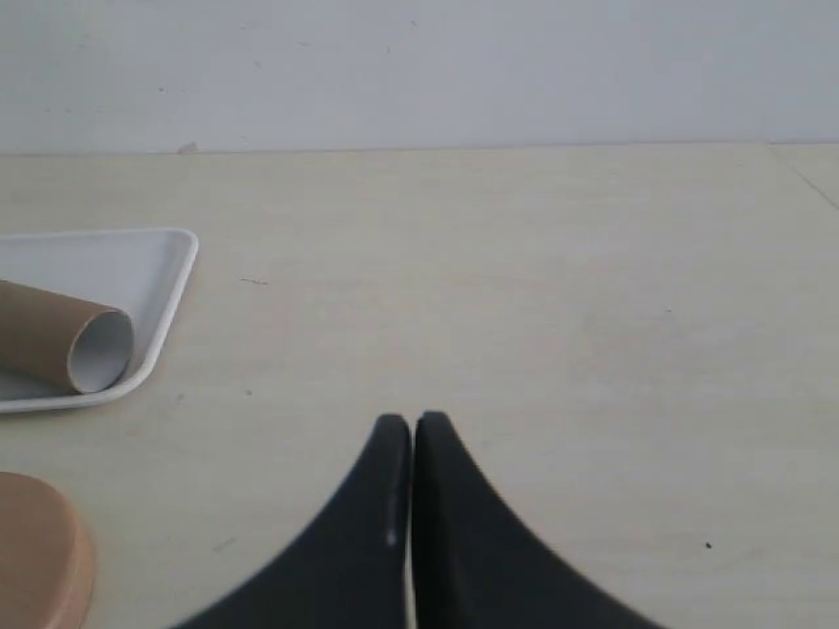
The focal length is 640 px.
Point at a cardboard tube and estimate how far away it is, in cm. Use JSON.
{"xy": [68, 341], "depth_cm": 35.6}
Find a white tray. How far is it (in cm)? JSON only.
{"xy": [129, 269], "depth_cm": 48.8}
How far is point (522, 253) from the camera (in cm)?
50.1
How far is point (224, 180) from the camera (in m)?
0.62
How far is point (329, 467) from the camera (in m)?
0.33
